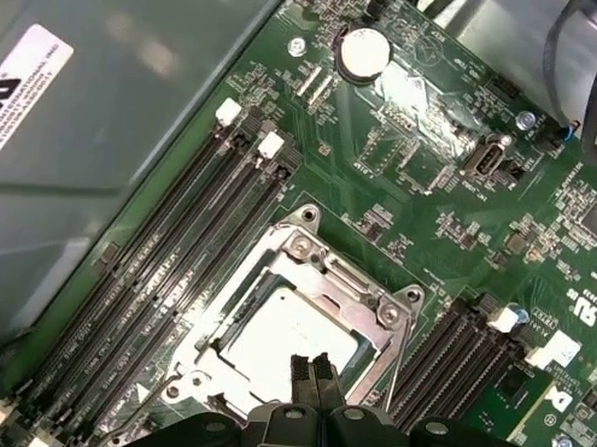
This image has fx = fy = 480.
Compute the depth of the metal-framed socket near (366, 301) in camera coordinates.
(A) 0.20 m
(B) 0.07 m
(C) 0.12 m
(A) 0.20 m
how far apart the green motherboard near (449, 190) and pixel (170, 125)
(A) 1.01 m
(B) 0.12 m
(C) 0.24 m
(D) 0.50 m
(B) 0.12 m
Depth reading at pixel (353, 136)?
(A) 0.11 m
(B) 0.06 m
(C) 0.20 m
(C) 0.20 m
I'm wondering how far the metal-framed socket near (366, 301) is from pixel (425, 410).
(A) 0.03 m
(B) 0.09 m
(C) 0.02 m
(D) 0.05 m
(D) 0.05 m
